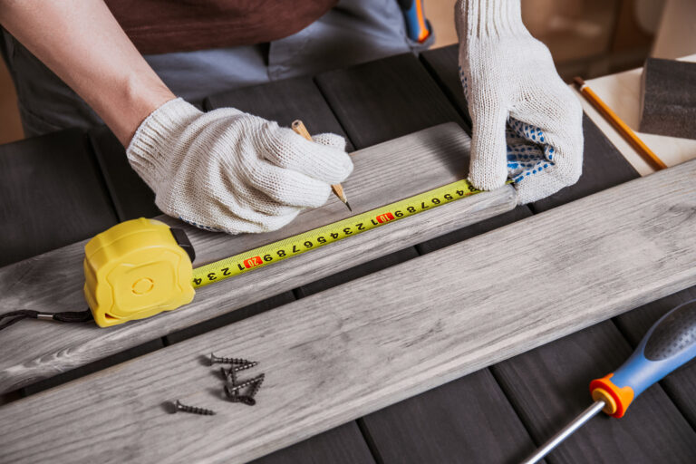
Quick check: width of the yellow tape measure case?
about 64 mm
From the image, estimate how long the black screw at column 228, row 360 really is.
about 31 mm
